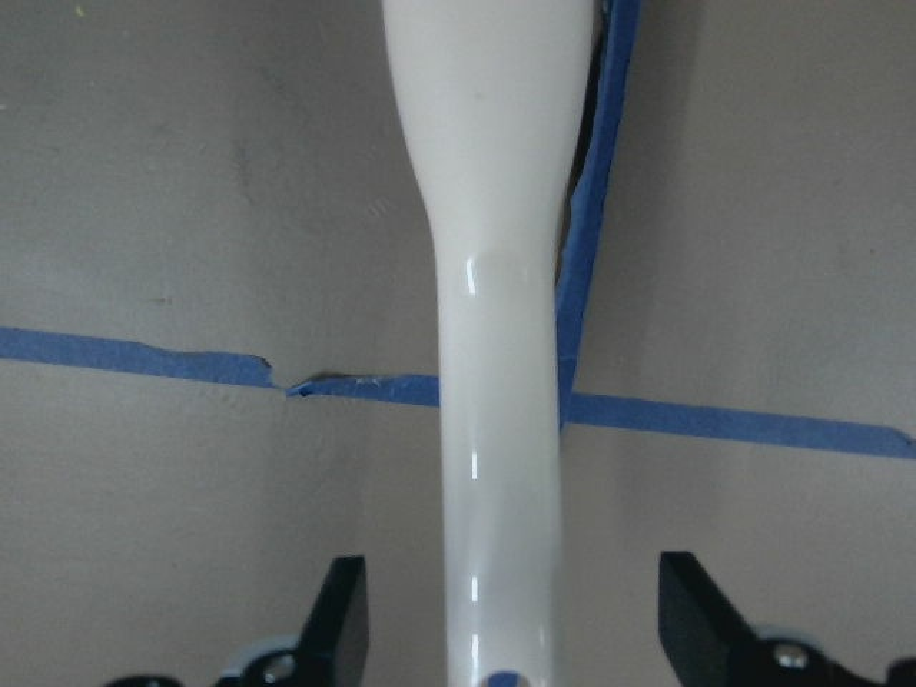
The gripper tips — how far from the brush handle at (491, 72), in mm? about 115 millimeters
